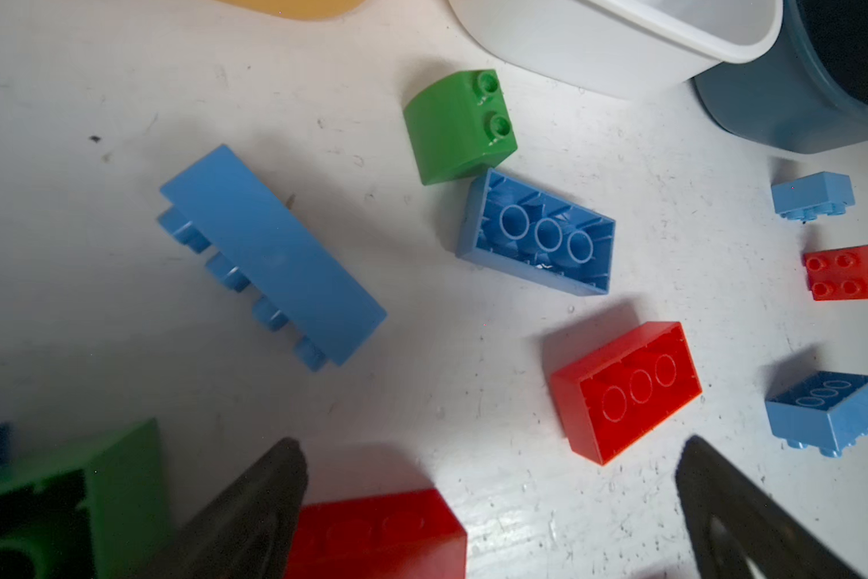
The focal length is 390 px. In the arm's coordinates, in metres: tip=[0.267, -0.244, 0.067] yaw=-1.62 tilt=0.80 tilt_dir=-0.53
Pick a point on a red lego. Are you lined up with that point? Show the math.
Red lego: pixel (630, 383)
Going straight down, the gripper lands at: (417, 413)
Offset right in the picture: about 0.084 m
Offset up in the picture: about 0.007 m
Picture right, in the arm's axes = (cos(yaw), sin(yaw)) = (cos(-1.62), sin(-1.62)) = (-0.049, -0.999)
Picture up, in the arm's axes = (-sin(yaw), cos(yaw)) = (0.999, -0.049)
Move = offset right * picture right + offset up * picture up = 0.084 * (-0.049, -0.999) + 0.007 * (0.999, -0.049) = (0.003, -0.084) m
New position = tip + move = (0.267, -0.244) + (0.003, -0.084) = (0.270, -0.328) m
Distance to move = sqrt(0.003^2 + (-0.084)^2) = 0.084 m
Lined up (within 0.02 m)? 0.084 >= 0.02, so no
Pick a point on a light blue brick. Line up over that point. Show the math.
Light blue brick: pixel (825, 412)
Going straight down, the gripper lands at: (417, 413)
Offset right in the picture: about 0.209 m
Offset up in the picture: about -0.013 m
Picture right, in the arm's axes = (cos(yaw), sin(yaw)) = (cos(-1.62), sin(-1.62)) = (-0.049, -0.999)
Picture up, in the arm's axes = (-sin(yaw), cos(yaw)) = (0.999, -0.049)
Move = offset right * picture right + offset up * picture up = 0.209 * (-0.049, -0.999) + (-0.013) * (0.999, -0.049) = (-0.023, -0.208) m
New position = tip + move = (0.267, -0.244) + (-0.023, -0.208) = (0.244, -0.452) m
Distance to move = sqrt((-0.023)^2 + (-0.208)^2) = 0.209 m
Already lined up (within 0.02 m)? 0.209 >= 0.02, so no
